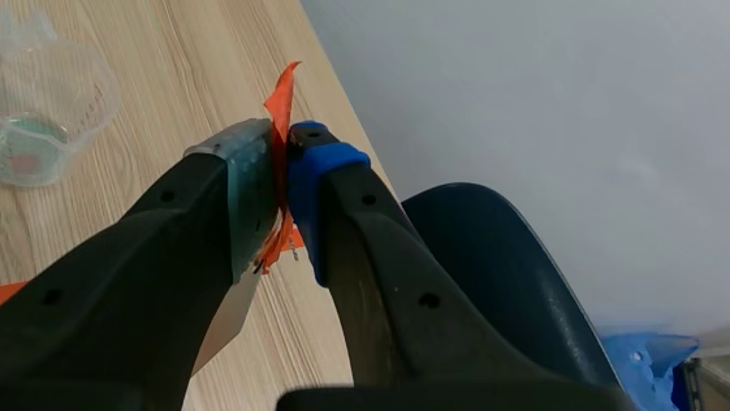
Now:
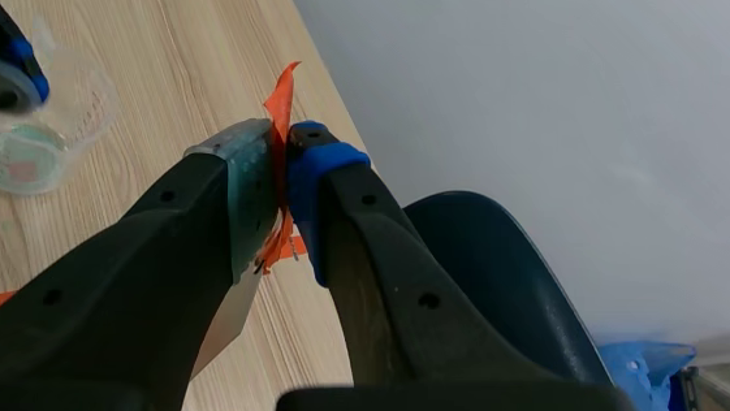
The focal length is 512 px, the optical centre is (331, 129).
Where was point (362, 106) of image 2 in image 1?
[365, 98]
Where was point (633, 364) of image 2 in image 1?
[636, 356]
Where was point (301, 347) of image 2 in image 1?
[304, 339]
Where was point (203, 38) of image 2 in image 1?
[205, 30]
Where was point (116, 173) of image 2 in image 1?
[119, 165]
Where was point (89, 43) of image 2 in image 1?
[90, 35]
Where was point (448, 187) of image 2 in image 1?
[451, 179]
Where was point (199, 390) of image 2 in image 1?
[203, 381]
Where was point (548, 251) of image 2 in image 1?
[551, 243]
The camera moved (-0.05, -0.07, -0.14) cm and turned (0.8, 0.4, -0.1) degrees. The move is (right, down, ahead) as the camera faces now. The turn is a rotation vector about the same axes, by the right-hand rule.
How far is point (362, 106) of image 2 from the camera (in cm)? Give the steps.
Match in image 1: (365, 98)
Lens distortion: small
With the camera's turn undone = (365, 98) rotated by (-0.8, -0.4, 0.1) degrees = (361, 105)
Parallax in x = 361 − 362 = -1 px, too small to triangulate
Depth ≈ 116.3 cm
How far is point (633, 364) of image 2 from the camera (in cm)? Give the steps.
Match in image 1: (636, 356)
Lens distortion: small
With the camera's turn undone = (636, 356) rotated by (-0.8, -0.4, 0.1) degrees = (633, 364)
Parallax in x = 633 − 633 = 0 px, too small to triangulate
Depth ≈ 176.2 cm
